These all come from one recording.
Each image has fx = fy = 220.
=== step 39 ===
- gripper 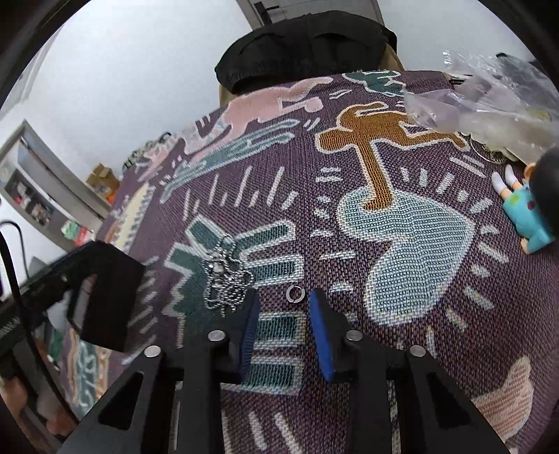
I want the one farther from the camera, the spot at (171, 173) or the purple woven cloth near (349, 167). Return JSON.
{"result": "spot at (171, 173)"}
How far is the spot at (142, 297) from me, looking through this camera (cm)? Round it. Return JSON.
{"result_cm": 20}
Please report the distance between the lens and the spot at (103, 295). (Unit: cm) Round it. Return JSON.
{"result_cm": 17}
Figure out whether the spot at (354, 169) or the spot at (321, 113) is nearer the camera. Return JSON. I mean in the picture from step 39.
{"result": "spot at (354, 169)"}
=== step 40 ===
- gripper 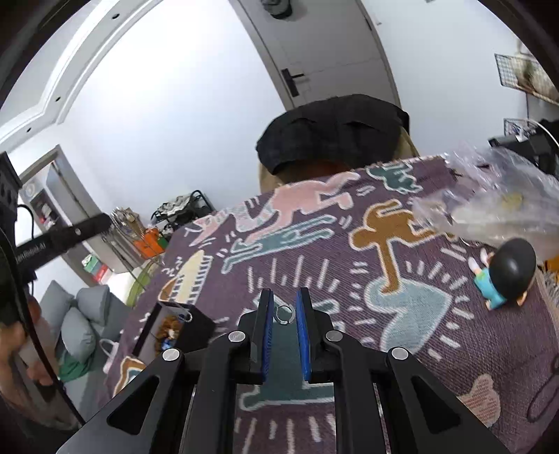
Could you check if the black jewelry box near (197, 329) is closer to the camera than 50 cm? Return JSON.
{"result": true}
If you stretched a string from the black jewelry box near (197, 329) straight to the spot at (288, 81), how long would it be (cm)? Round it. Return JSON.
{"result_cm": 163}
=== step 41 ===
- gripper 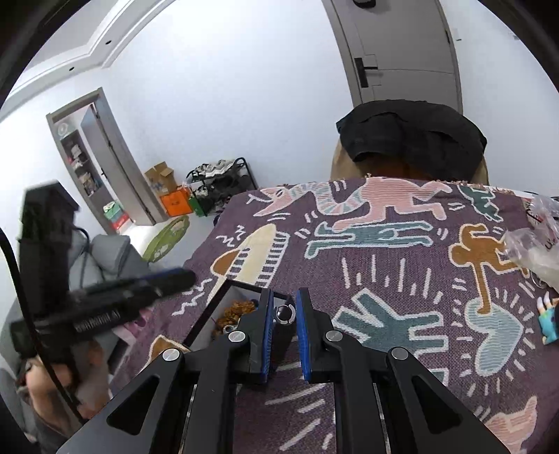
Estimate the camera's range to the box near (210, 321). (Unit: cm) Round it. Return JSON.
{"result_cm": 27}
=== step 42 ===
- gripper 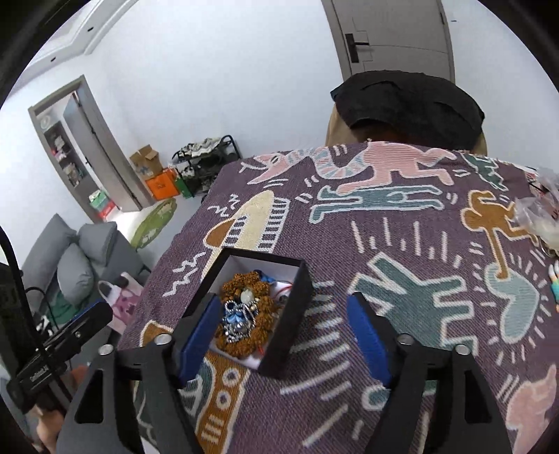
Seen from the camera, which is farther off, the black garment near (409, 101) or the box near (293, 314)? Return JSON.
{"result": "black garment"}
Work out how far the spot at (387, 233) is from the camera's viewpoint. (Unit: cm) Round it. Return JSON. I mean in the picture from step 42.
{"result_cm": 27}
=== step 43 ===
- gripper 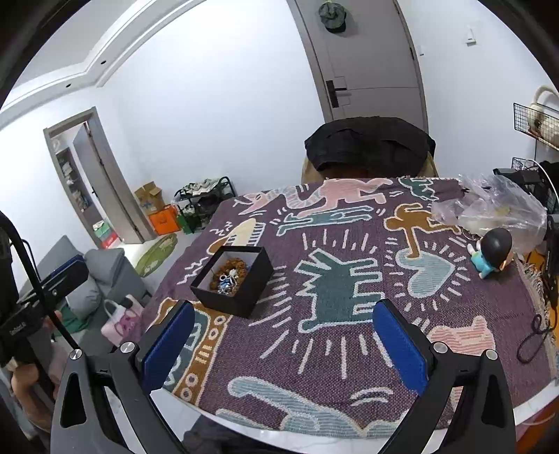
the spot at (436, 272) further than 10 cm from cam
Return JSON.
{"result": true}
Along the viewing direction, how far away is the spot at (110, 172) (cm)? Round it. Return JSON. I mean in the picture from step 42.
{"result_cm": 203}
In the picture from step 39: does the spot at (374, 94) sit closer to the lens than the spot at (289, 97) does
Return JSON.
{"result": true}
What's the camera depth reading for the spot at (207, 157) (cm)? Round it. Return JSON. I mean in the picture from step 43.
{"result_cm": 195}
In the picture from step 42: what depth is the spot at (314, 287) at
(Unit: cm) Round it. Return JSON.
{"result_cm": 25}
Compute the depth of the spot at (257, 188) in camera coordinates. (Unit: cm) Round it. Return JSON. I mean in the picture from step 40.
{"result_cm": 189}
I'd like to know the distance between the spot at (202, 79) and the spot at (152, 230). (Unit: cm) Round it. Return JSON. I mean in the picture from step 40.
{"result_cm": 174}
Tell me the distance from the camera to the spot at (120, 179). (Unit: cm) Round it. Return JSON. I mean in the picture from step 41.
{"result_cm": 221}
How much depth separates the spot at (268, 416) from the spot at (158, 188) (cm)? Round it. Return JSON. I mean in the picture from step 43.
{"result_cm": 211}
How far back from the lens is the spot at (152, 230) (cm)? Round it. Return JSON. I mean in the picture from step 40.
{"result_cm": 221}
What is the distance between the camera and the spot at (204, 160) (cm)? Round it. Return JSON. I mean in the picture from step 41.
{"result_cm": 200}
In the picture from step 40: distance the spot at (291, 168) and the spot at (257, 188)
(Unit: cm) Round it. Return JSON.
{"result_cm": 130}
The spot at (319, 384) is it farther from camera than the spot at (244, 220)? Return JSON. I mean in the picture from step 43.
{"result": false}
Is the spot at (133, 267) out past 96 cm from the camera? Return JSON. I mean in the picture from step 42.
{"result": true}
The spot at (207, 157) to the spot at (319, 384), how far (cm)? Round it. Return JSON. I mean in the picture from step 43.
{"result_cm": 215}
